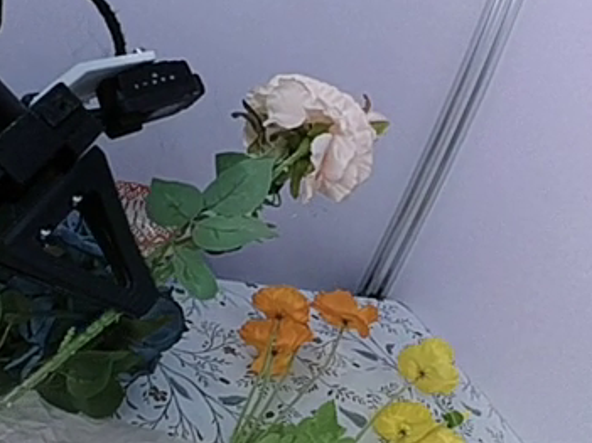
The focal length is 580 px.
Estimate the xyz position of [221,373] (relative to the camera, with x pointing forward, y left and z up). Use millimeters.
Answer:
(492, 64, -134)

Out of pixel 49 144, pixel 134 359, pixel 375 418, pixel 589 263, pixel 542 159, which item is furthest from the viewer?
pixel 542 159

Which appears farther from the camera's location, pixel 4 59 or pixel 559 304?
pixel 559 304

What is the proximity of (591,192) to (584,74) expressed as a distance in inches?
5.29

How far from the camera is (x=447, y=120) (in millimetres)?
732

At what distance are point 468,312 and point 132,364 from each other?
1.445 feet

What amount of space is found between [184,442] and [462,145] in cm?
52.1

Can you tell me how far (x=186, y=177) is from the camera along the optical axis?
0.647 meters

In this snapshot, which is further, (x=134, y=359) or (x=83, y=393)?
(x=134, y=359)

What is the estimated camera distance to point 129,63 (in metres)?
0.267

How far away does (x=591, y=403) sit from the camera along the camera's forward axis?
0.508 metres

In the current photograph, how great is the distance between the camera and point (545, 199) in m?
0.606

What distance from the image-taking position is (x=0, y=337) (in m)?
0.335

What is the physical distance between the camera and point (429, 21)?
0.668m

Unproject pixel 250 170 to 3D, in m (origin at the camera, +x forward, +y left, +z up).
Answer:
(0.320, 0.025, 0.028)

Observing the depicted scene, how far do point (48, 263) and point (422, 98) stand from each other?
1.923ft

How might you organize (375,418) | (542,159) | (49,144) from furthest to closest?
(542,159)
(375,418)
(49,144)

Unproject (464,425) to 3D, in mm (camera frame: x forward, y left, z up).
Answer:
(562, -180, -211)

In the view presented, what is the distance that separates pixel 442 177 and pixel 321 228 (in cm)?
17.7

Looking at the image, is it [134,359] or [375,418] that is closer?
[134,359]

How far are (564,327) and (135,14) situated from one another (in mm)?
547

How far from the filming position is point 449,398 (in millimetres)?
598

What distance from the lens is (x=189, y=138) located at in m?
0.628
